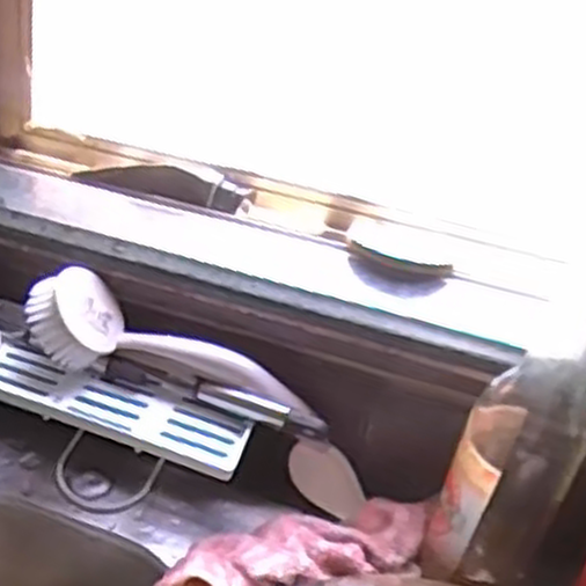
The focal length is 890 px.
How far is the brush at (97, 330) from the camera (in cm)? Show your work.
Edges: (47, 276), (321, 428)
Physical span across the view ≈ 23.3 cm
Span in pixels = √((321 - 47)² + (428 - 276)²) = 313 px
Depth = focal length · physical span / span in pixels = 890 · 23.3 / 313 = 66.3 cm
